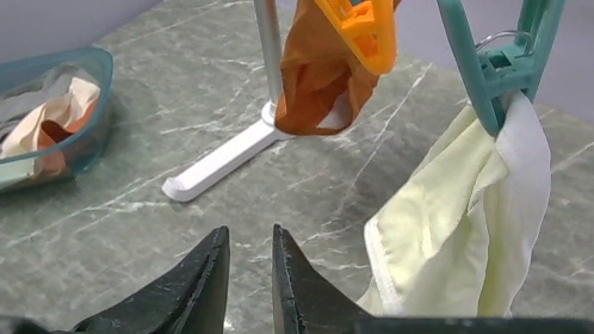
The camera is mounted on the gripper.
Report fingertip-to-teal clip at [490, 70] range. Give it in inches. Approx. 3.7 inches
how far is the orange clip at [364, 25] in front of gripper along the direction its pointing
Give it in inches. Approx. 3.1 inches
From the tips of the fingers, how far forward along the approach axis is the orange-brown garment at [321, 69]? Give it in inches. Approx. 10.2 inches
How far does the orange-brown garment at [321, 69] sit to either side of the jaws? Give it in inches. Right by 2.1 inches
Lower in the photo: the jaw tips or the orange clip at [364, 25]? The jaw tips
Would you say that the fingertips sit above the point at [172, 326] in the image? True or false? True
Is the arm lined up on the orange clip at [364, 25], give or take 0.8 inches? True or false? False
